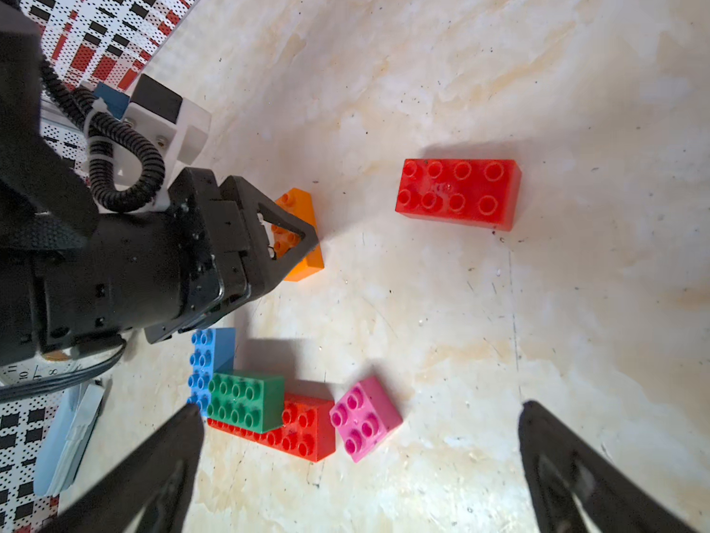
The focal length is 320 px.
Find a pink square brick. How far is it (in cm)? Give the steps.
Position in the image: (364, 412)
Edge pixels: (339, 434), (390, 401)
Apparent span = √((390 - 339)² + (434 - 401)²) = 61 px
True span ≈ 3.7 cm
Distance from the camera = focal length × true span / apparent span = 320 × 3.7 / 61 = 19.4 cm
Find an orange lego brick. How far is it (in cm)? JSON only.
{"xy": [294, 201], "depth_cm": 25.9}
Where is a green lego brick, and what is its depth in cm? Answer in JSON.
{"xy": [247, 395], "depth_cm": 22.8}
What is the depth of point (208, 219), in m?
0.157
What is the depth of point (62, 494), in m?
0.522
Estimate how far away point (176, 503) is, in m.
0.085
